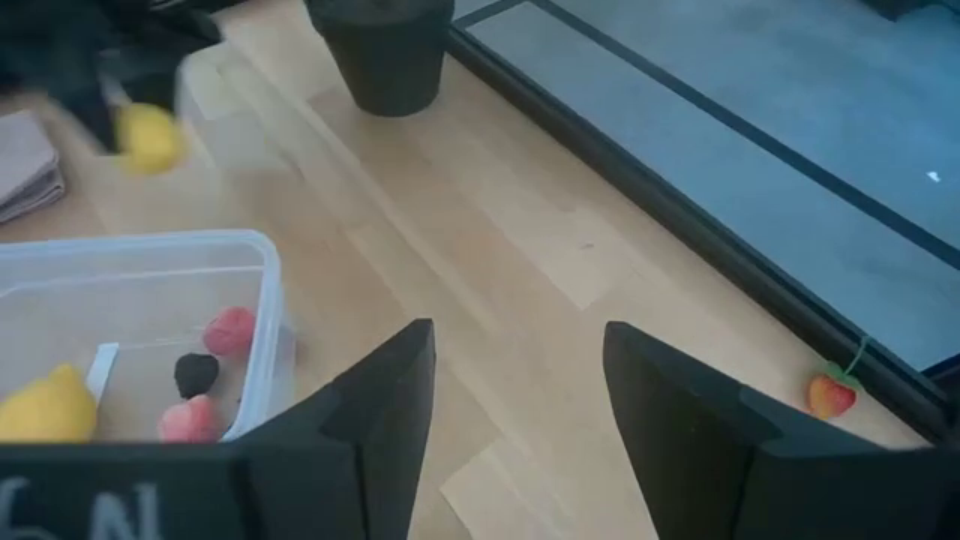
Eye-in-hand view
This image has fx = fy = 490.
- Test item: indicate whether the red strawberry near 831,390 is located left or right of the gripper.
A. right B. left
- A
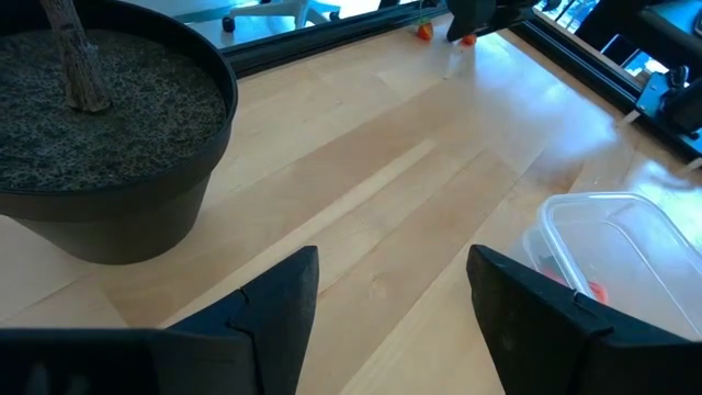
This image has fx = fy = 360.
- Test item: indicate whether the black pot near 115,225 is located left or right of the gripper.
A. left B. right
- A
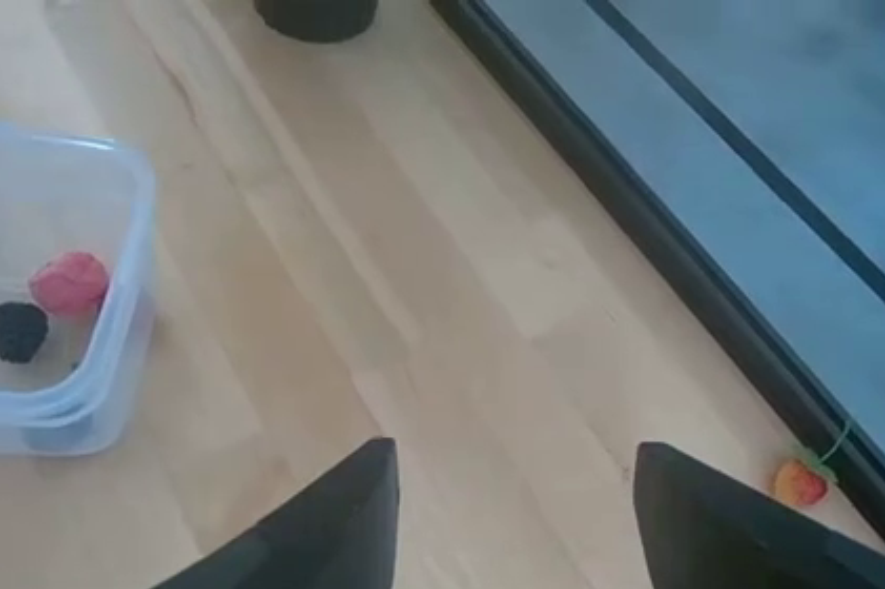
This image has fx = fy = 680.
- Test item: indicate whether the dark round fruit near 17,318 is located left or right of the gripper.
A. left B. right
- A
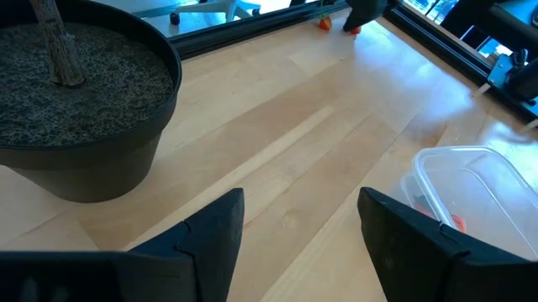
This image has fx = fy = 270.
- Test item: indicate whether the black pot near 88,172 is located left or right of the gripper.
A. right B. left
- B
